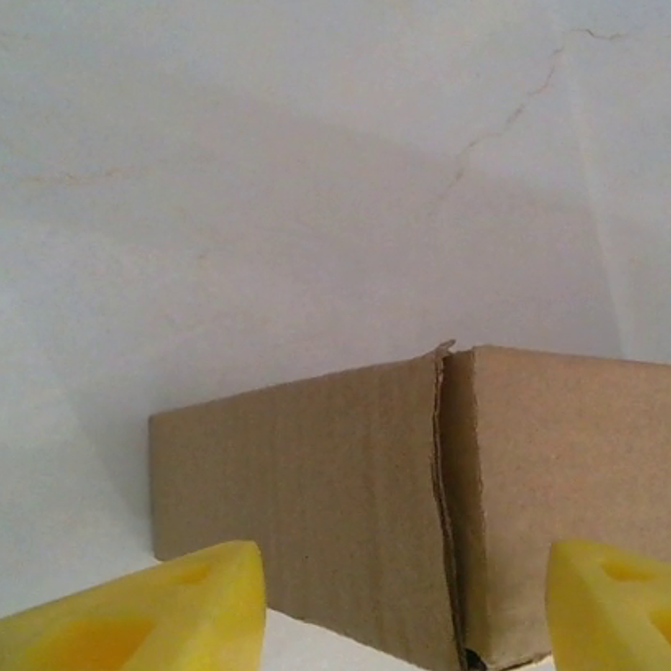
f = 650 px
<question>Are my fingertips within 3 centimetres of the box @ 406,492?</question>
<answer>yes</answer>
